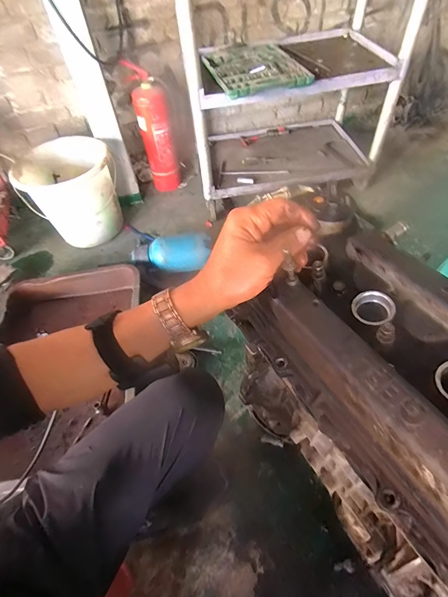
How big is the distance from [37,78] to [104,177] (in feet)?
1.545

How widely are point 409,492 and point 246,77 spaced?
1.104 m

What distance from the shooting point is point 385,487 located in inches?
10.29

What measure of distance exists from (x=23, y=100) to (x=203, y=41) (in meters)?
0.714

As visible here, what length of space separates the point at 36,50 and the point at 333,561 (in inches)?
65.35

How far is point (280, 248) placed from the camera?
0.905 feet

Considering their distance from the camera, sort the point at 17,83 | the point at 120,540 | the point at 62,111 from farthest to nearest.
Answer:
the point at 62,111 > the point at 17,83 > the point at 120,540

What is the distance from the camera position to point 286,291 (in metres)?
0.305

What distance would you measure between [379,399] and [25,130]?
1.537 meters

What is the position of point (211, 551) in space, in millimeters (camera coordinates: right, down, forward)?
(-26, 519, 658)

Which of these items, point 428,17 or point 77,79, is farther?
point 428,17

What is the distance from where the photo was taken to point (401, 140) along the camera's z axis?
156.9cm

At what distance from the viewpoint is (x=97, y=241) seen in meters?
1.243

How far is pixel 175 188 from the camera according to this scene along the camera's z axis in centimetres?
147.2

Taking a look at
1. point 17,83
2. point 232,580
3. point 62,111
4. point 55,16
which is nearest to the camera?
point 232,580

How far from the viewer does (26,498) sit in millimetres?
399

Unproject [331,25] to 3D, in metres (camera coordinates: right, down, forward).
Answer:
(0.451, -1.152, 1.350)

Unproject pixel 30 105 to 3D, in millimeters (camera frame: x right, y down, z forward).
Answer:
(-722, -722, 1197)

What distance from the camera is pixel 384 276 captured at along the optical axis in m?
0.309

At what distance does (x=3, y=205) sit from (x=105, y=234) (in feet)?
1.432

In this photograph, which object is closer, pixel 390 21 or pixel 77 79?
pixel 77 79

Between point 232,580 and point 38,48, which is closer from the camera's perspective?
point 232,580

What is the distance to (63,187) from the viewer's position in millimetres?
1033
